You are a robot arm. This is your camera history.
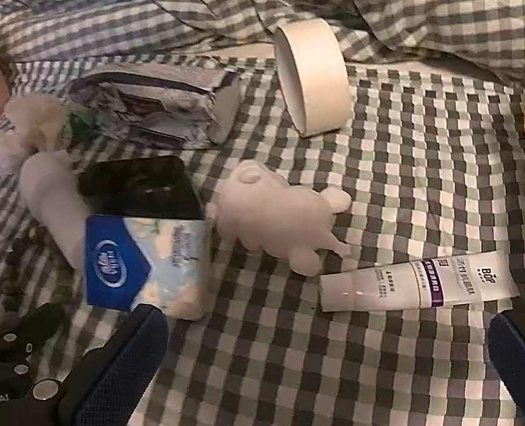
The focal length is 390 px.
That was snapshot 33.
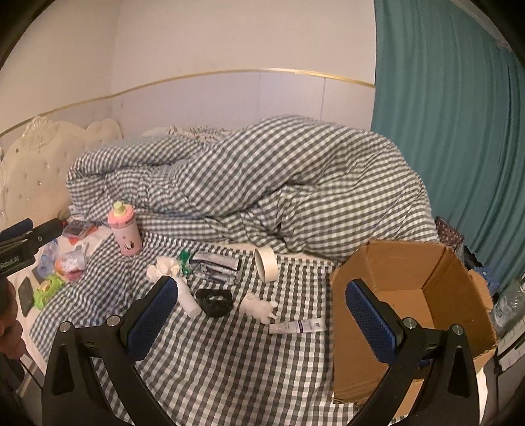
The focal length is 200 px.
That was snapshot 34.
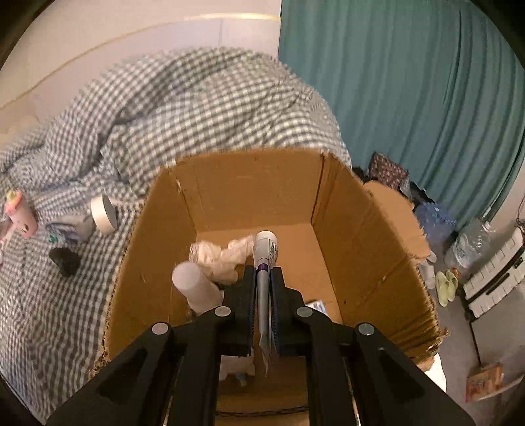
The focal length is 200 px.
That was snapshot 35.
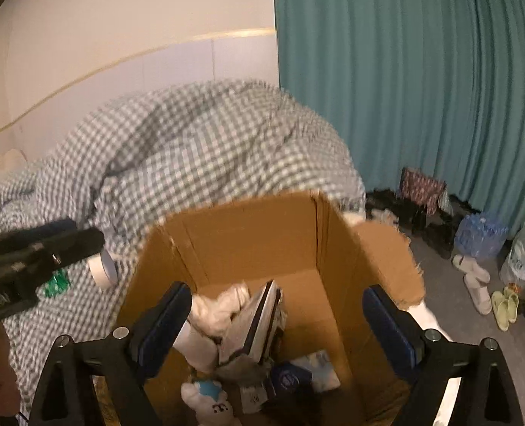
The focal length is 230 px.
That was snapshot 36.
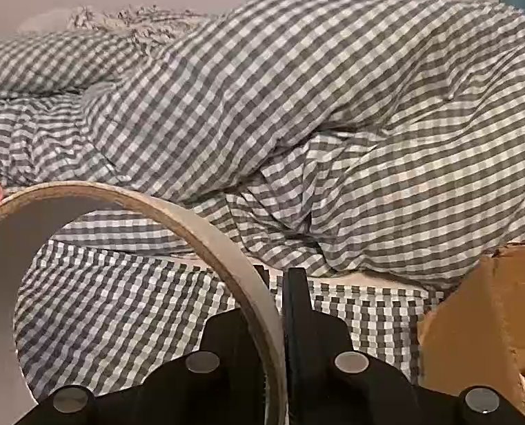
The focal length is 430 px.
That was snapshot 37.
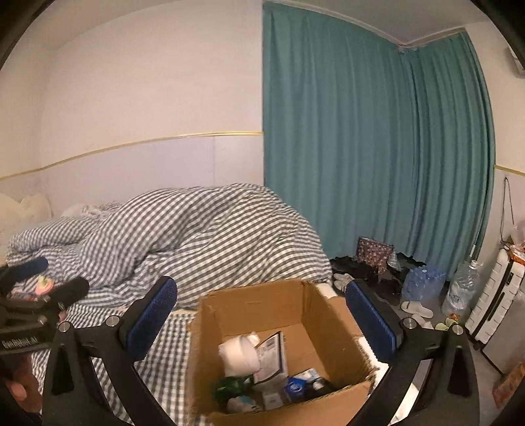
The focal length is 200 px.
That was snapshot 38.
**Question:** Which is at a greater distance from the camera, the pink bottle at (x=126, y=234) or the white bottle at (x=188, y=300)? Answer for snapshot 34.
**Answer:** the pink bottle

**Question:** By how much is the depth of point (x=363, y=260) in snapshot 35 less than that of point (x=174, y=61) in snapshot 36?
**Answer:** 30.4 inches

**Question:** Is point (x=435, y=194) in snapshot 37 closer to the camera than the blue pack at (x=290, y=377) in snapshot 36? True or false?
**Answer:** false

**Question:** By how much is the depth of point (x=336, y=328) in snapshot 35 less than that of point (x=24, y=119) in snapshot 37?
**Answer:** 19.4 inches

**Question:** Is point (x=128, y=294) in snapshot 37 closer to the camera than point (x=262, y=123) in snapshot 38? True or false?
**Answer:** true

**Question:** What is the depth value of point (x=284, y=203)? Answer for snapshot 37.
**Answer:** 19.9 inches

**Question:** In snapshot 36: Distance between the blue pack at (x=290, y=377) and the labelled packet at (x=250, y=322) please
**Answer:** 3.1 inches

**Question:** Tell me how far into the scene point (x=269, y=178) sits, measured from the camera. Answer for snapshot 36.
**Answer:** 16.7 inches

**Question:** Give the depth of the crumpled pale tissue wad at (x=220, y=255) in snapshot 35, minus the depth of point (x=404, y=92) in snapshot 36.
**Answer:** -35.7 inches

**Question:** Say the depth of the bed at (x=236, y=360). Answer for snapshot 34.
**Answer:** 11.5 inches

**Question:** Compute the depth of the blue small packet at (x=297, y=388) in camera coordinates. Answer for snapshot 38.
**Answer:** 9.9 inches

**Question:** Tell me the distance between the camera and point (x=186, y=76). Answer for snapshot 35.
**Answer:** 13.0 inches

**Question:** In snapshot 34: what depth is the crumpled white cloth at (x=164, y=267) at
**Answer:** 16.5 inches

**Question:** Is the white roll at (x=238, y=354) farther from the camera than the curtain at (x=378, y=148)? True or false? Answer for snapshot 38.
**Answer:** false

